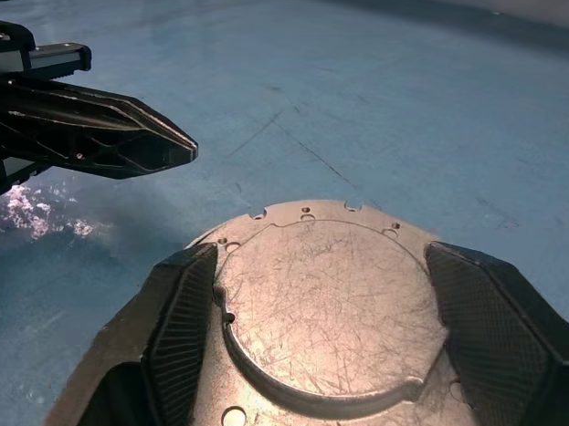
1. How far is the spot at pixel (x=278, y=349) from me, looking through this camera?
~0.086 meters
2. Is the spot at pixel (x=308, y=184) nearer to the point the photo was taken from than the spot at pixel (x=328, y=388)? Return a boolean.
False
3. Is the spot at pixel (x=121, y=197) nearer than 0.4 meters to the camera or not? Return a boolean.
True
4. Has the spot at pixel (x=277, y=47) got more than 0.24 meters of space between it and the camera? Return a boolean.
True
